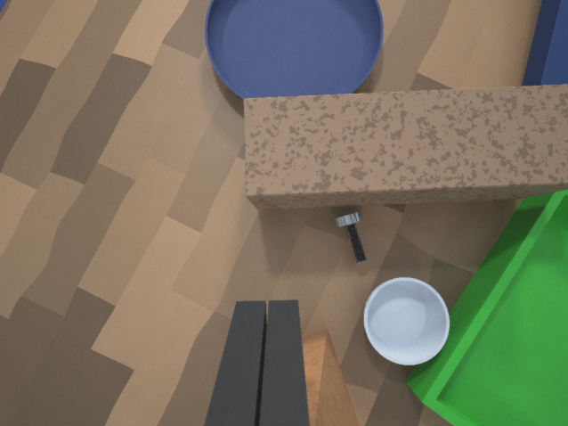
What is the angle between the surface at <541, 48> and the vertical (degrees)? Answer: 0 degrees.
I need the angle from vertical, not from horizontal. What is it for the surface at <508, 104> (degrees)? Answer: 90 degrees.
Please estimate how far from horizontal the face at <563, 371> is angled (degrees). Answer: 0 degrees.
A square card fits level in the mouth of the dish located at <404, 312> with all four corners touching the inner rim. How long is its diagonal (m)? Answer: 0.052 meters.
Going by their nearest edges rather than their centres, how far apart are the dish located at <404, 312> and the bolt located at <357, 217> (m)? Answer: 0.018 meters.
